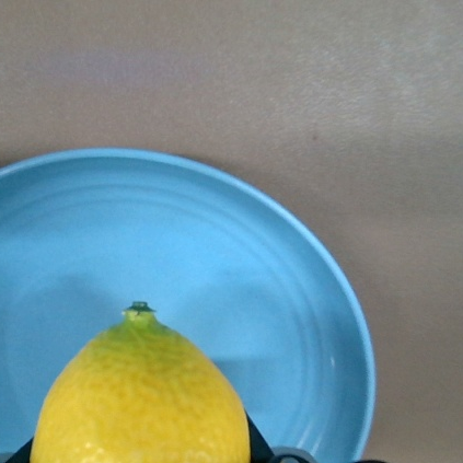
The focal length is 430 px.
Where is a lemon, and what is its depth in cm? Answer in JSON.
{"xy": [140, 442], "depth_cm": 9.8}
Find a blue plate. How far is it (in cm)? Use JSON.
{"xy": [31, 259], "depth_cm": 16.8}
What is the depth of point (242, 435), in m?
0.114
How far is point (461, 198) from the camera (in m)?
0.166
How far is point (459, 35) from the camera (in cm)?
15.0
